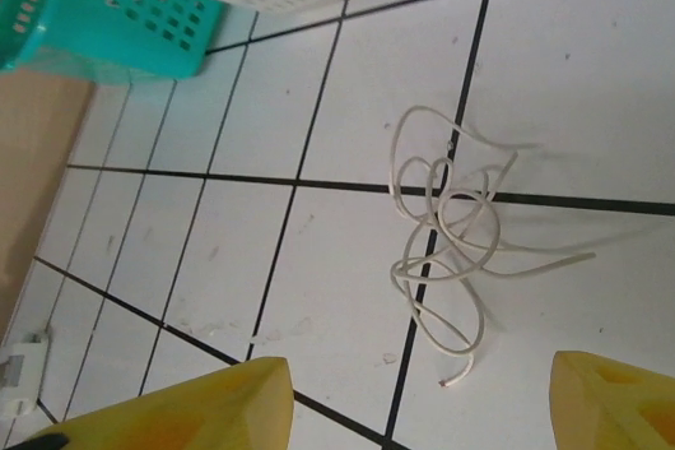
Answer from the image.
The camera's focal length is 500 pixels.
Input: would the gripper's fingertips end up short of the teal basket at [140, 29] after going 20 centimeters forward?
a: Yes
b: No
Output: a
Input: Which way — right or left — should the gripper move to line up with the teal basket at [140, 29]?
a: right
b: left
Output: b
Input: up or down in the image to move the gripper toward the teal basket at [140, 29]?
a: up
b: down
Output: a
